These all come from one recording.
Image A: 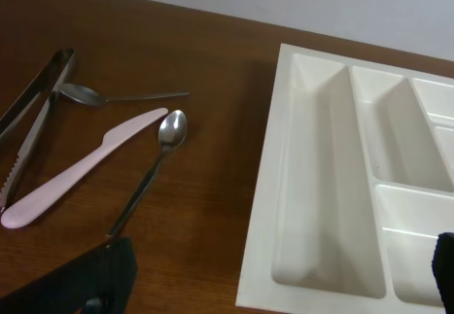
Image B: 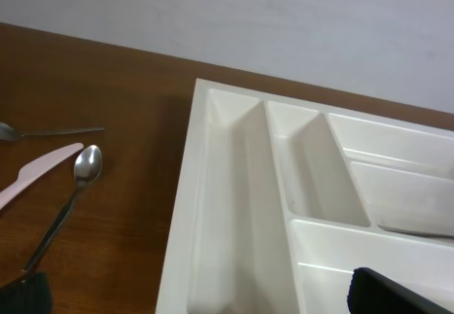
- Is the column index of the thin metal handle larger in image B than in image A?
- no
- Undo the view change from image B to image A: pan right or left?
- right
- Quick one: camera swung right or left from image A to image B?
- right
